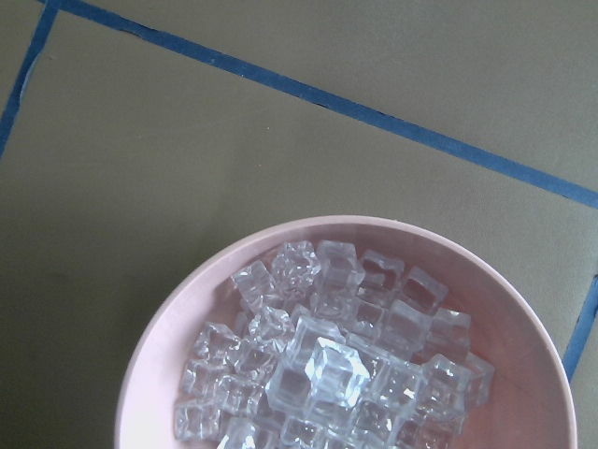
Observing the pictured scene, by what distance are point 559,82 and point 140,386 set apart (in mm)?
305

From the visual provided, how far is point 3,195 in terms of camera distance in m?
0.291

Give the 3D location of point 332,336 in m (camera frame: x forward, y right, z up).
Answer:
(0.229, 0.017, -0.060)

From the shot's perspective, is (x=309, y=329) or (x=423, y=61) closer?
(x=309, y=329)

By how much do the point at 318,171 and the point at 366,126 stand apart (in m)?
0.043

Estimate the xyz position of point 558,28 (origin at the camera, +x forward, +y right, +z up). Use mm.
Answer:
(280, 168, 127)

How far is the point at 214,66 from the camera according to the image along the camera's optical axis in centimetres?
28.6

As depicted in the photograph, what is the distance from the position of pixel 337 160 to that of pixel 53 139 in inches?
7.51

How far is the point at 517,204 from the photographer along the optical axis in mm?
281

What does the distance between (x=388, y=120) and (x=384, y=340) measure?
0.460 feet

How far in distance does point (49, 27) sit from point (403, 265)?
27.7cm

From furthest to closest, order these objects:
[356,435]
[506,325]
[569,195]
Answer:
[569,195], [356,435], [506,325]

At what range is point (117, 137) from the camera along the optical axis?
0.288 metres

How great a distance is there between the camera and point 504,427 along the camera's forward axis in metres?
0.228

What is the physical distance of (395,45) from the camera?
0.928 ft

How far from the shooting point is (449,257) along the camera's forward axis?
0.647 feet

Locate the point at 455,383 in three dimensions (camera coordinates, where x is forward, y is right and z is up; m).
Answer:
(0.224, 0.080, -0.083)

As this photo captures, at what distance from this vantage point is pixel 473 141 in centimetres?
28.2

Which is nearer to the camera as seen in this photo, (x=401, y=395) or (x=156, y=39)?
(x=401, y=395)

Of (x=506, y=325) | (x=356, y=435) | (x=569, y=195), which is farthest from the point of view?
(x=569, y=195)

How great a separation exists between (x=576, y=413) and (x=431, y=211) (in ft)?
0.536

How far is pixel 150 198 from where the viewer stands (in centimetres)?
28.8

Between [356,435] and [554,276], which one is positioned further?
[554,276]
